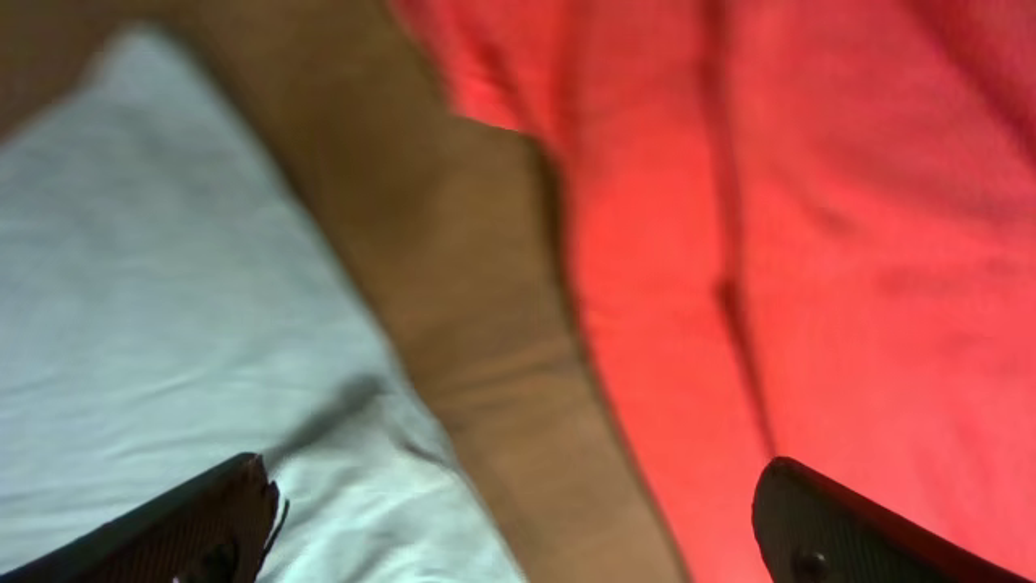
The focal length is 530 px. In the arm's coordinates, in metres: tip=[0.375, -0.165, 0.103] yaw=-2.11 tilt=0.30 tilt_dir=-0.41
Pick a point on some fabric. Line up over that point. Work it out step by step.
Fabric: at (196, 350)
Where the gripper would land: (525, 343)
Gap right in the image ≈ -0.129 m
Gap up in the image ≈ -0.004 m
Image right, in the arm's axes = (cos(yaw), sin(yaw)) = (cos(-2.11), sin(-2.11)) = (-0.513, -0.858)
Image up, in the arm's axes = (-sin(yaw), cos(yaw)) = (0.858, -0.513)
Move = gap right * image right + gap up * image up = -0.129 * (-0.513, -0.858) + (-0.004) * (0.858, -0.513) = (0.063, 0.113) m
Target = tip + move = (0.375, -0.165) + (0.063, 0.113) = (0.438, -0.052) m
Length of the move = sqrt(0.063^2 + 0.113^2) = 0.129 m
Lined up before moving (within 0.02 m)? 0.129 >= 0.02, so no
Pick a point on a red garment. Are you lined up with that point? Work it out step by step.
Red garment: at (789, 138)
Where the gripper would land: (525, 343)
Gap right in the image ≈ 0.090 m
Gap up in the image ≈ 0.075 m
Image right, in the arm's axes = (cos(yaw), sin(yaw)) = (cos(-2.11), sin(-2.11)) = (-0.513, -0.858)
Image up, in the arm's axes = (-sin(yaw), cos(yaw)) = (0.858, -0.513)
Move = gap right * image right + gap up * image up = 0.090 * (-0.513, -0.858) + 0.075 * (0.858, -0.513) = (0.018, -0.116) m
Target = tip + move = (0.375, -0.165) + (0.018, -0.116) = (0.393, -0.281) m
Length of the move = sqrt(0.018^2 + (-0.116)^2) = 0.117 m
Lined up (within 0.02 m)? 0.117 >= 0.02, so no
